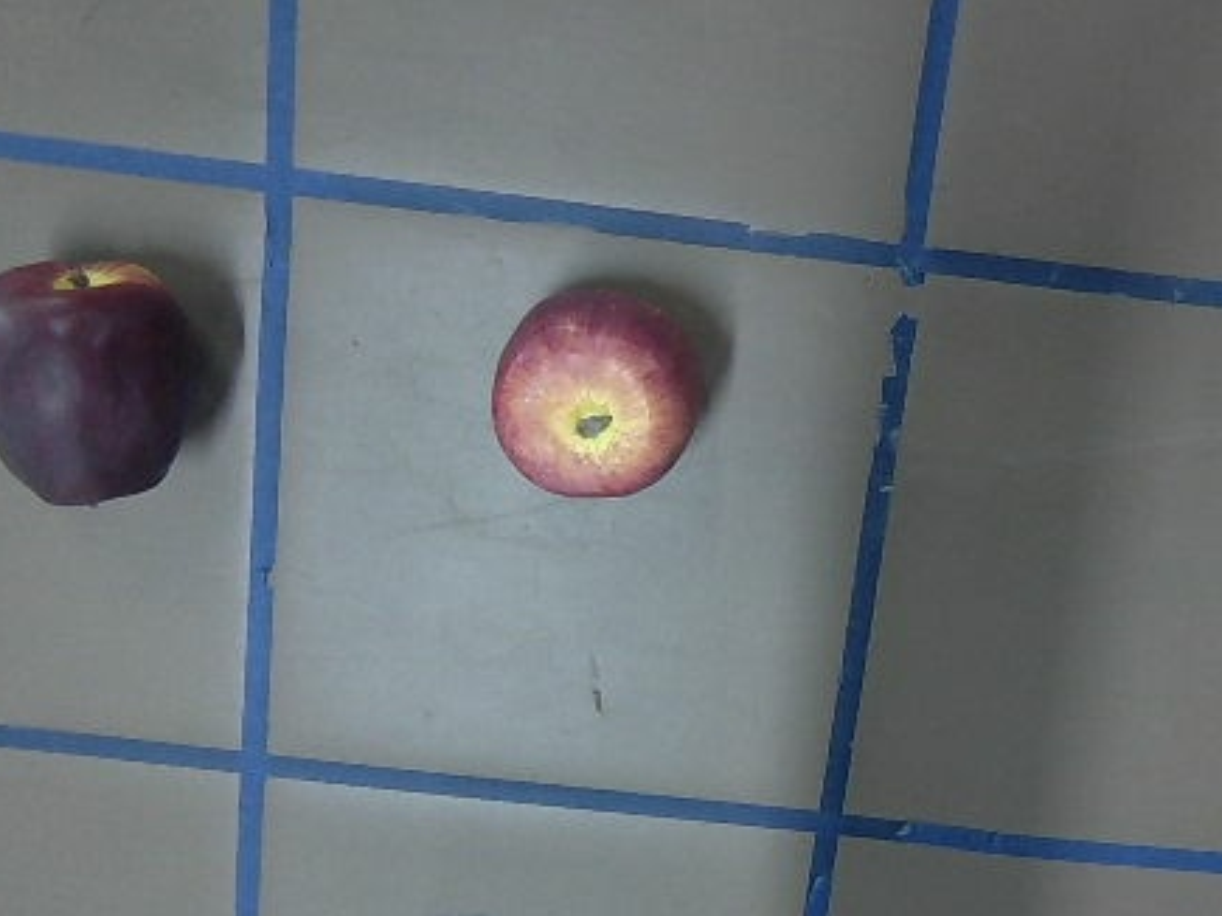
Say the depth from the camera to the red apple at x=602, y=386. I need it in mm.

442

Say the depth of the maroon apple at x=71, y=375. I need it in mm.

438

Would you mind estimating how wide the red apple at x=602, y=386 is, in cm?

7

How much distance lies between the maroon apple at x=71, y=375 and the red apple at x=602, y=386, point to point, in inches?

7

